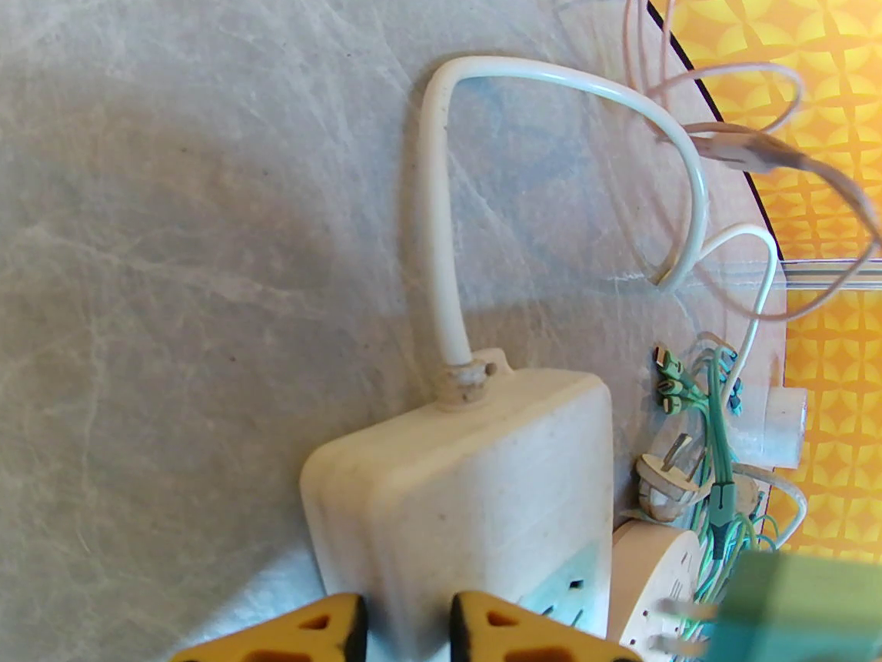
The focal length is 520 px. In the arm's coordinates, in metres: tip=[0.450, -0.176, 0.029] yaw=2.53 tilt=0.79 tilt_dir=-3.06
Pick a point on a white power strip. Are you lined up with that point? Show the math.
White power strip: at (430, 504)
Spot straight below the gripper: (365, 584)
Error right in the image ~ 0.005 m
Error up in the image ~ 0.019 m
Image right, in the arm's axes = (cos(yaw), sin(yaw)) = (cos(2.53), sin(2.53)) = (-0.819, 0.574)
Image up, in the arm's axes = (-sin(yaw), cos(yaw)) = (-0.574, -0.819)
Move = error right * image right + error up * image up = 0.005 * (-0.819, 0.574) + 0.019 * (-0.574, -0.819) = (-0.015, -0.013) m
Goal = tip + move = (0.450, -0.176) + (-0.015, -0.013) = (0.435, -0.189) m
Distance to move = sqrt((-0.015)**2 + (-0.013)**2) = 0.01985 m
Lined up (within 0.02 m)? 0.01985 < 0.02, so yes
